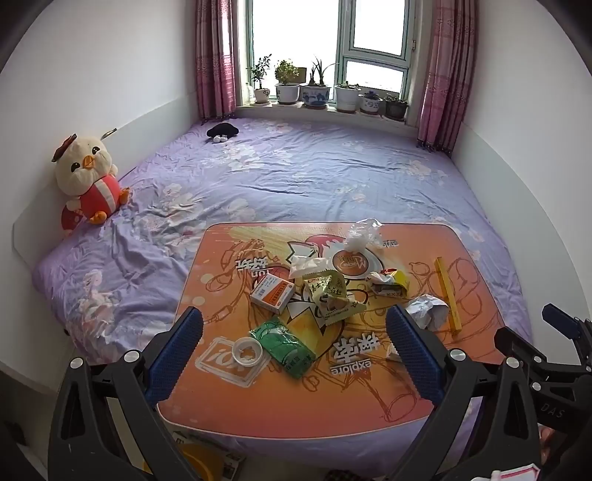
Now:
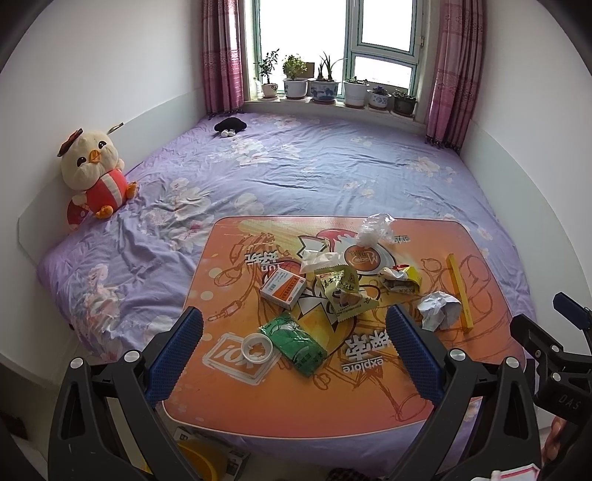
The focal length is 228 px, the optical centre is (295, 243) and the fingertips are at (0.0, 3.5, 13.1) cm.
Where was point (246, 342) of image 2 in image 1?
[237, 346]
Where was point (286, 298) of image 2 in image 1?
[275, 303]
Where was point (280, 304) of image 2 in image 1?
[269, 308]
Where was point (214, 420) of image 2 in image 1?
[208, 422]
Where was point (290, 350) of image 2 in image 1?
[280, 353]
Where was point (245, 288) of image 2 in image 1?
[236, 293]
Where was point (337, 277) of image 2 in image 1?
[324, 282]
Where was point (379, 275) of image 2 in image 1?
[367, 280]
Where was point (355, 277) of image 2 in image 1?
[342, 281]
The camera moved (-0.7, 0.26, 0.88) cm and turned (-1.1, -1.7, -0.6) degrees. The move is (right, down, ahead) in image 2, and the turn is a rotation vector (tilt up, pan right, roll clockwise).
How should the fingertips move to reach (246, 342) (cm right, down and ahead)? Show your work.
Match in image 1: (237, 346)
Lens distortion: too large to triangulate
Depth by eye ≈ 26.8 cm
Right of the camera ≈ -6.3 cm
Down from the camera ≈ 12.7 cm
From the fingertips = (right, down, depth) - fingertips = (-6.3, 12.7, 26.8) - (0.0, 3.5, 13.1) = (-6.3, 9.2, 13.7) cm
Would the fingertips close on that exact spot? no
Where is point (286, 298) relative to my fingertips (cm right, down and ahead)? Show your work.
Match in image 1: (275, 303)
Lens distortion: small
Without the rotation = (275, 303) rotated by (1.1, 1.7, 0.6) degrees = (281, 298)
Parallax in x = 281 - 286 = -5 px, too small to triangulate
Depth by eye ≈ 30.0 cm
Right of the camera ≈ -1.2 cm
Down from the camera ≈ 7.4 cm
From the fingertips = (right, down, depth) - fingertips = (-1.2, 7.4, 30.0) - (0.0, 3.5, 13.1) = (-1.2, 3.9, 16.9) cm
Would the fingertips close on that exact spot? no
